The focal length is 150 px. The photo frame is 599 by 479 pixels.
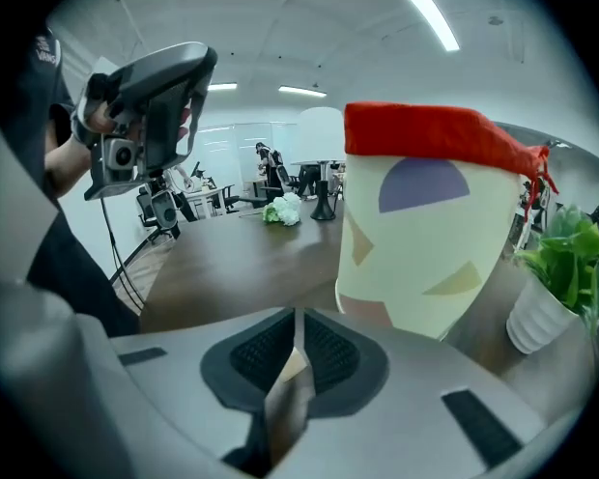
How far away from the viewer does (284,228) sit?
1.531 feet

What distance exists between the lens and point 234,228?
1.604ft

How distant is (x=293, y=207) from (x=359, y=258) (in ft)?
1.280

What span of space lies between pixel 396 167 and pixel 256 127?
4907mm

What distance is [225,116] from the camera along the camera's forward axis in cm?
309.1

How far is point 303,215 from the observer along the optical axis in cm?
57.1

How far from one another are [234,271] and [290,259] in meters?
0.118

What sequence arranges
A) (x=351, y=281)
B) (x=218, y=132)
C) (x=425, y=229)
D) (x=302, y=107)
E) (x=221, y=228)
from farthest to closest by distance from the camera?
(x=302, y=107) → (x=218, y=132) → (x=221, y=228) → (x=351, y=281) → (x=425, y=229)

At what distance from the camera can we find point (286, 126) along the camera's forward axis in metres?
3.820

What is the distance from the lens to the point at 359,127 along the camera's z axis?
74 mm

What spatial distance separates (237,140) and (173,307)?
4698 mm

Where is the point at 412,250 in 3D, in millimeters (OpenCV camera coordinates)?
(74, 7, 81)

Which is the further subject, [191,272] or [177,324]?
[191,272]

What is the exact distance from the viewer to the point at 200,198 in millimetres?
1930

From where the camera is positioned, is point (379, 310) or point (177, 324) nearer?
point (379, 310)

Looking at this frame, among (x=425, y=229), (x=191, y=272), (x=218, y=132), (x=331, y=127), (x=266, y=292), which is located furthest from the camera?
(x=218, y=132)

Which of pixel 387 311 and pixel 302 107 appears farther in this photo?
pixel 302 107

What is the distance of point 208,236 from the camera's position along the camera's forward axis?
441mm

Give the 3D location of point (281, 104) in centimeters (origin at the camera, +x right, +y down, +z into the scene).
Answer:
(-54.2, -411.5, 346.3)

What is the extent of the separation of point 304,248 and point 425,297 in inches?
10.80

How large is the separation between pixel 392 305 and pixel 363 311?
0.118 feet

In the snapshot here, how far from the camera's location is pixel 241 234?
0.444m

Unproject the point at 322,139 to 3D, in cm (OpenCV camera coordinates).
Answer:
(6.8, -29.8, 38.0)
